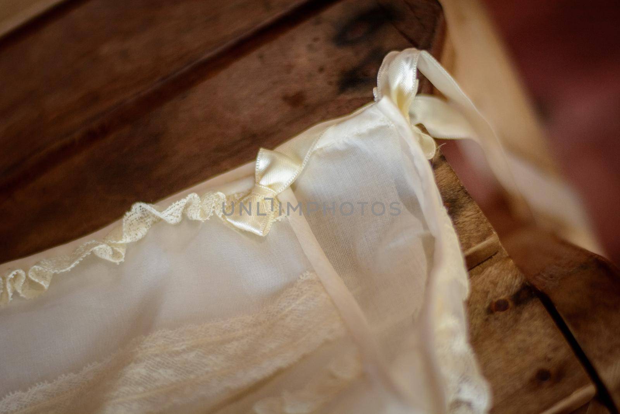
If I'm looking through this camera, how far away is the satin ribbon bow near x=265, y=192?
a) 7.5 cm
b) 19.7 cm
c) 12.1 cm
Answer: b)
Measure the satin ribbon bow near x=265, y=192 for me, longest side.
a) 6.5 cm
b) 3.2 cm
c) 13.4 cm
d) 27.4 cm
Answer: b)
